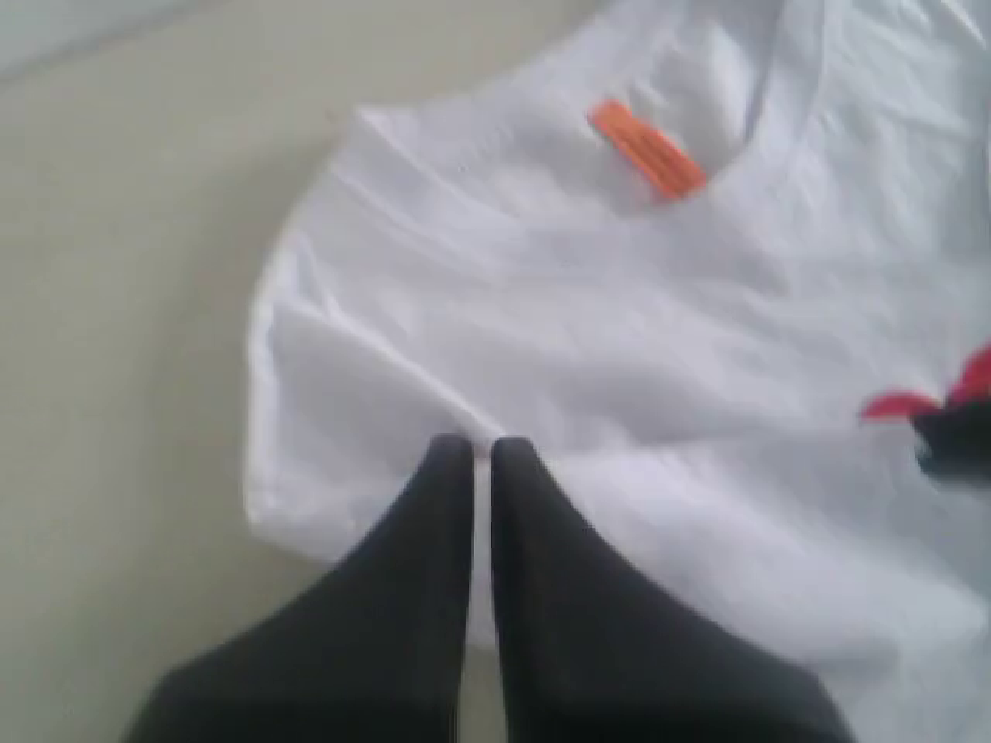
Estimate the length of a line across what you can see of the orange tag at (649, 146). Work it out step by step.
Physical size ~ 1.3 cm
Edges: (633, 163), (660, 135)
Apparent size = sqrt((660 - 633)**2 + (163 - 135)**2) = 39 px
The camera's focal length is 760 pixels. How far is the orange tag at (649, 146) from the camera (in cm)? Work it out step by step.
Depth = focal length * physical size / apparent size = 760 * 1.3 / 39 = 25.3 cm
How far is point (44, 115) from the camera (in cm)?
22.0
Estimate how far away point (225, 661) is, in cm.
6.0
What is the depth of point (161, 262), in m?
0.211
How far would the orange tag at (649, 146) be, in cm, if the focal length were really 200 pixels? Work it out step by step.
Depth = focal length * physical size / apparent size = 200 * 1.3 / 39 = 6.7 cm
